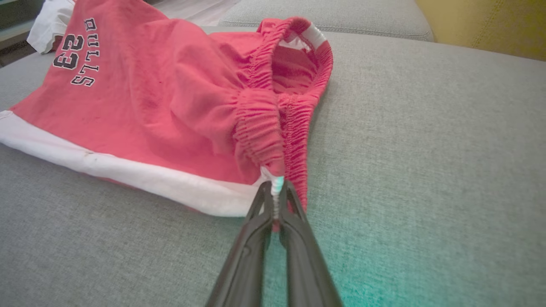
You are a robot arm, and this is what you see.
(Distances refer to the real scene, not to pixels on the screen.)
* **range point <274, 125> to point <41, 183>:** 7 inches.
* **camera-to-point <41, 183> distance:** 6 inches.
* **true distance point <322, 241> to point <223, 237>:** 2 inches.
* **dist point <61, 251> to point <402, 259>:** 8 inches.
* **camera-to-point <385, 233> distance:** 4 inches.
